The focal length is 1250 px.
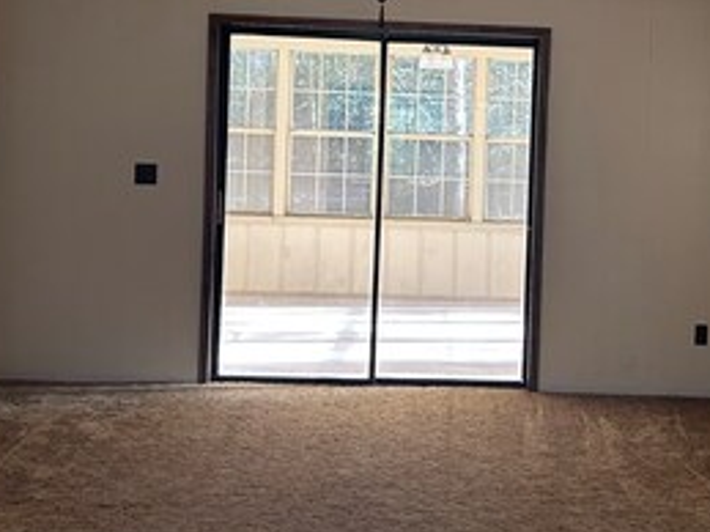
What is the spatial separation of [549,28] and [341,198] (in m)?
2.39

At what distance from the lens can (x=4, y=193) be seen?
7.08m

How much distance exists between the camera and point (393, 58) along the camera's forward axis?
26.0 ft

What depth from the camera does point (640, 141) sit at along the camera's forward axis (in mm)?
6878

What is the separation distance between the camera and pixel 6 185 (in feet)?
23.2

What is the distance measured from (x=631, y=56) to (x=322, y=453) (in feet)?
9.41

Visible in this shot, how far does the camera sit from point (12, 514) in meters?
4.83

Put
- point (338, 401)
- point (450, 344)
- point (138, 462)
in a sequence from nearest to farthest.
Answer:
point (138, 462) → point (338, 401) → point (450, 344)

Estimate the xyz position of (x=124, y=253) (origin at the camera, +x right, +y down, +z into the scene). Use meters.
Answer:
(-1.26, -0.08, 7.08)

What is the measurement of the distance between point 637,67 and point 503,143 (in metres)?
1.39

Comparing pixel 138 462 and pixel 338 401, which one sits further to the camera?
pixel 338 401

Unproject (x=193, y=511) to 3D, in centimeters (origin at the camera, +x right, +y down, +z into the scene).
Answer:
(-59, 91, 485)

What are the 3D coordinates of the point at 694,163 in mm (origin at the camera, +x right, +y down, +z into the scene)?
(1920, -578, 6873)

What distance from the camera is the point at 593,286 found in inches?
275

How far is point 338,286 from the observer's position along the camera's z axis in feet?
31.5

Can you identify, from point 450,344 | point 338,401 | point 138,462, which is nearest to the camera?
point 138,462

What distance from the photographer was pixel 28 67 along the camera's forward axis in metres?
7.01

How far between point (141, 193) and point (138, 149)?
24 cm

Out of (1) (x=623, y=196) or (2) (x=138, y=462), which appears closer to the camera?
(2) (x=138, y=462)

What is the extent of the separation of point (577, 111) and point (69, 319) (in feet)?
10.0

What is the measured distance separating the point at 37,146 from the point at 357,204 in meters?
2.44

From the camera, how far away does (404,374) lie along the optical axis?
7.37 meters

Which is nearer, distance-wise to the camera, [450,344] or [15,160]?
[15,160]
